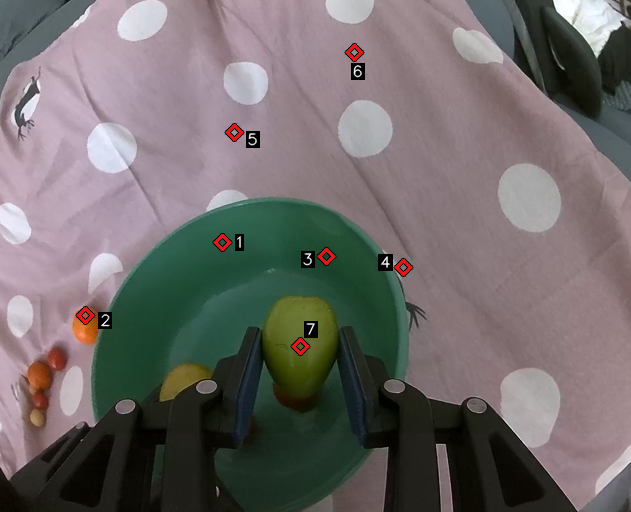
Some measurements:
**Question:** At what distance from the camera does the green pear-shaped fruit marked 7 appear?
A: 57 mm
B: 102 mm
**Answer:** B

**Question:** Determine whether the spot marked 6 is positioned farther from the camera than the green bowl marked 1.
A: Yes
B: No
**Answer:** A

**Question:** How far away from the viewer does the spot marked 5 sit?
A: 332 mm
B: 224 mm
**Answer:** A

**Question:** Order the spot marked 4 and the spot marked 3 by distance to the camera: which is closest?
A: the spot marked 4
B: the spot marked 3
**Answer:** B

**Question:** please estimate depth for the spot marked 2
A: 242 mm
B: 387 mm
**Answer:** A

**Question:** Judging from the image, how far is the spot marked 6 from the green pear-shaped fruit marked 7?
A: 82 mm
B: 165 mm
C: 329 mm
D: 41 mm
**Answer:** C

